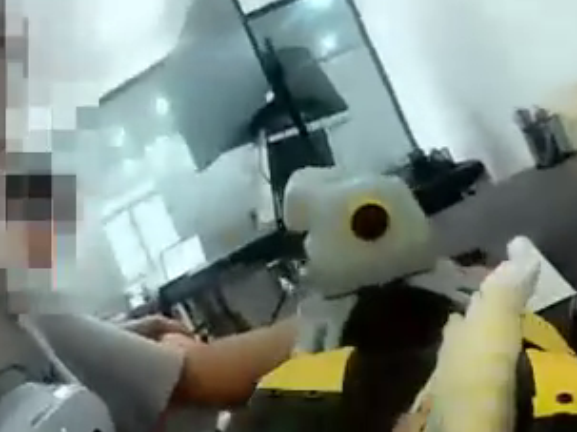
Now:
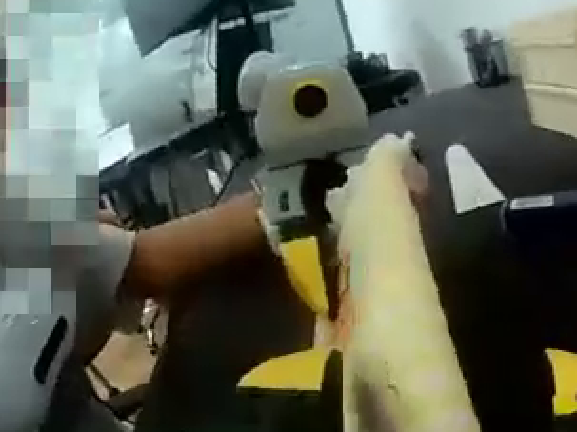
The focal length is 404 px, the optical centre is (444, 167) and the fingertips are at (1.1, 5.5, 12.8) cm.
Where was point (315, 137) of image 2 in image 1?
[376, 263]
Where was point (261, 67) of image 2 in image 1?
[306, 185]
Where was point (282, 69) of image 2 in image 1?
[329, 186]
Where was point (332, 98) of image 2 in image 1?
[392, 213]
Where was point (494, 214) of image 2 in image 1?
[562, 314]
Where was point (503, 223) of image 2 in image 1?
[572, 326]
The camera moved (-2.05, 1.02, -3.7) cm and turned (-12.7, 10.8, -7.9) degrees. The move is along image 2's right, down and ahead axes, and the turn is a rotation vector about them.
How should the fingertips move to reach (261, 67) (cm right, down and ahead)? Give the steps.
Match in image 1: (306, 185)
Lens distortion: too large to triangulate
Depth by eye ≈ 24.9 cm
Right of the camera ≈ -12.4 cm
Down from the camera ≈ -6.8 cm
Offset = (right, down, depth) − fingertips = (-12.4, -6.8, 24.9) − (1.1, 5.5, 12.8) = (-13.5, -12.3, 12.1) cm
Between the fingers? no
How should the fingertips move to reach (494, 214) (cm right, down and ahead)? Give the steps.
Match in image 1: (562, 314)
Lens distortion: too large to triangulate
Depth by eye ≈ 33.9 cm
Right of the camera = (x − centre x) × depth / focal length = (494 − 444) × 33.9 / 404 = 4.2 cm
Down from the camera = (y − centre y) × depth / focal length = (214 − 167) × 33.9 / 404 = 3.9 cm
Offset = (right, down, depth) − fingertips = (4.2, 3.9, 33.9) − (1.1, 5.5, 12.8) = (3.1, -1.6, 21.1) cm
Between the fingers? no
